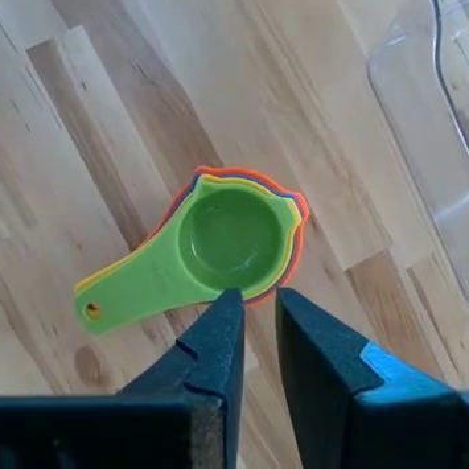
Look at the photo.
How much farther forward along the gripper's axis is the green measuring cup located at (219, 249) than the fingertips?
About 6.1 in along the axis.
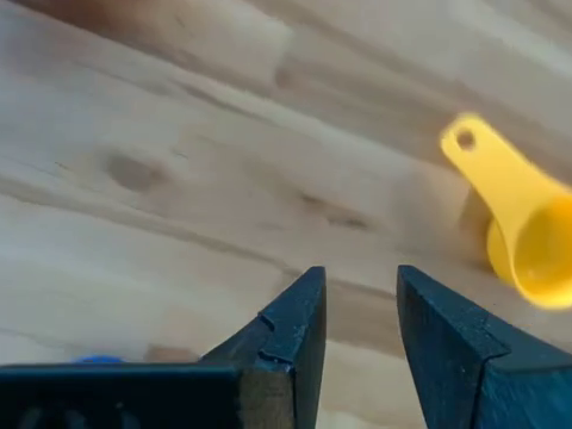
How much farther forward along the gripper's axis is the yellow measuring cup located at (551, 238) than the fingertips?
About 5.2 in along the axis.
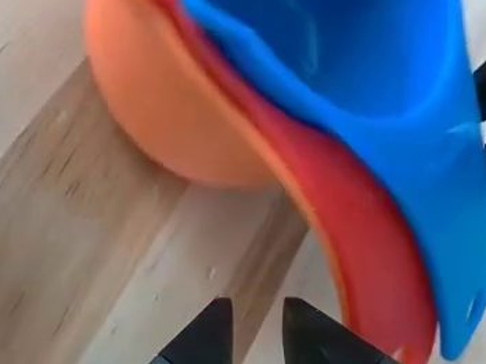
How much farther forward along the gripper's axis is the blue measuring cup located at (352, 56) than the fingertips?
About 1.1 in along the axis.
